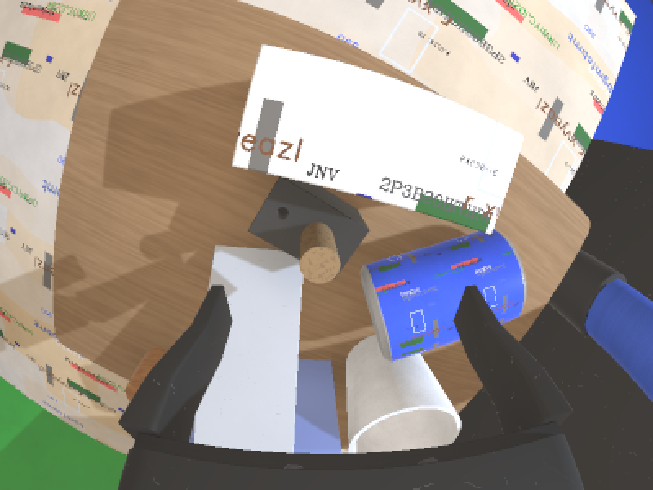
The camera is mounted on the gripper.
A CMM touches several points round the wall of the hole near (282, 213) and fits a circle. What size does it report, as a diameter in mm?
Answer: 7
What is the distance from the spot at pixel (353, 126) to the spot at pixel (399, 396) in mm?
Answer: 173
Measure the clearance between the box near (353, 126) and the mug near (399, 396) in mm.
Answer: 118
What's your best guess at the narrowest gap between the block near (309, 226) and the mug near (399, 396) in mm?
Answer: 89
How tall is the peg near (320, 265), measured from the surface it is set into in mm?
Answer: 39
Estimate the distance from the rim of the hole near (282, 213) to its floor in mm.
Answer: 9
